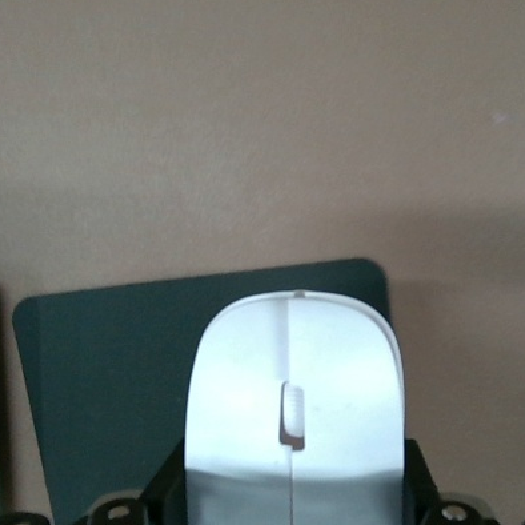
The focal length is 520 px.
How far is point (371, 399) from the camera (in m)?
0.128
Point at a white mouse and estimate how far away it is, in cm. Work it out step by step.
Position in the image: (295, 420)
Opposite edges: (185, 445), (403, 445)
Apparent size = 403 − 185 = 218 px
Actual size ≈ 5.5 cm
Depth = focal length × actual size / apparent size = 520 × 5.5 / 218 = 13.1 cm
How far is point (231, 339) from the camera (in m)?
0.131
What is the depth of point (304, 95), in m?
0.205
